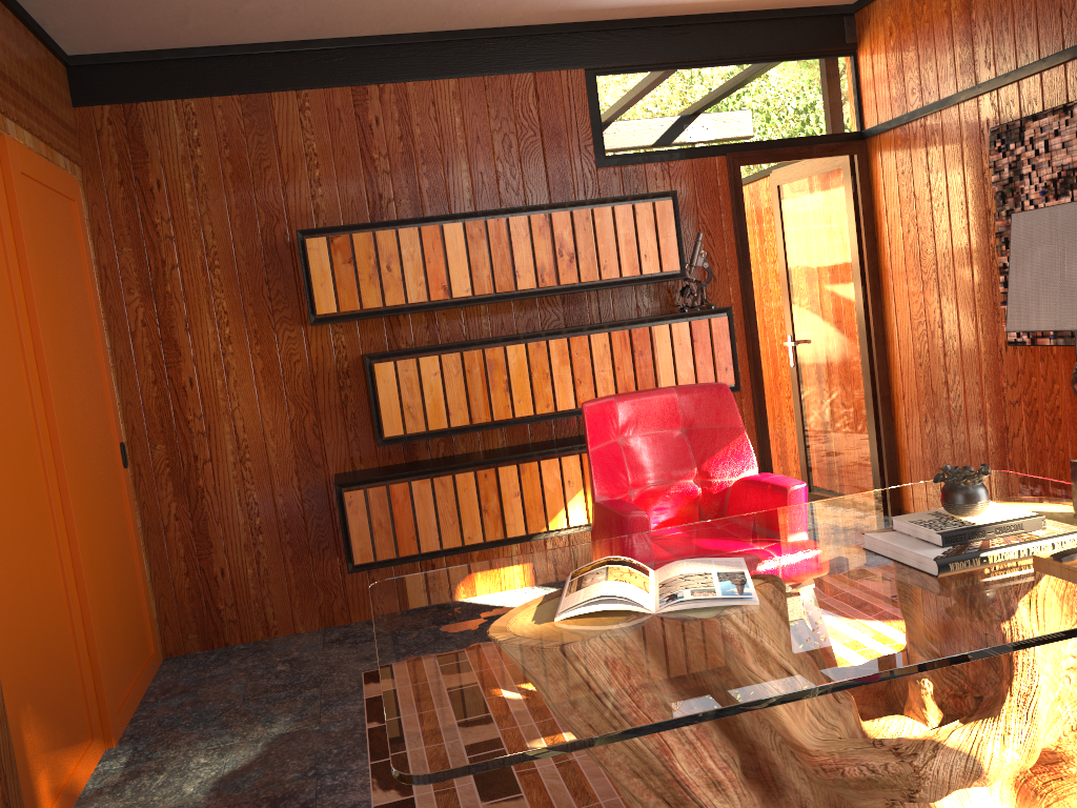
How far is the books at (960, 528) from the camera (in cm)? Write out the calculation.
Endpoints: (906, 534), (1034, 512)
Physical span ≈ 29.3 cm
Span in the image = √((1034 - 906)² + (534 - 512)²) = 130 px
Focal length ≈ 930 px
Distance from the camera = focal length · physical span / span in the image = 930 · 29.3 / 130 = 209.6 cm
